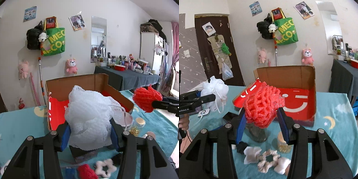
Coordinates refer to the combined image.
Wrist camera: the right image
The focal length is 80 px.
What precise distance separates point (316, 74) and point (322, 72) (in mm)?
112

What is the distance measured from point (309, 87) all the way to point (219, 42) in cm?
163.3

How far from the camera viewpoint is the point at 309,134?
0.066 m

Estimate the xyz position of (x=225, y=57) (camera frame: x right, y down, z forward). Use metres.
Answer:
(-0.818, -0.601, 1.386)

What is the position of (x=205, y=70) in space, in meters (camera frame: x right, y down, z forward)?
(-1.032, -0.311, 1.091)

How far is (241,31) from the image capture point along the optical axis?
1.328 metres

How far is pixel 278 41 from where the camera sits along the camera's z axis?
1039 millimetres

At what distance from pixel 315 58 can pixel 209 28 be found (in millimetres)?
1884

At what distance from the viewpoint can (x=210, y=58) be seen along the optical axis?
1.144 meters

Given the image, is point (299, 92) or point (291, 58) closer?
point (299, 92)

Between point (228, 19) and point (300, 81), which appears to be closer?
point (300, 81)

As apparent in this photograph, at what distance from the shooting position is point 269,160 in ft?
0.582

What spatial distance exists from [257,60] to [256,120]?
156.5cm

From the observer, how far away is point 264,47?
1.335m

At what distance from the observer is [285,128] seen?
0.252 ft

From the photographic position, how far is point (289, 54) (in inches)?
48.09

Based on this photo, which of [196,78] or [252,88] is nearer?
[252,88]
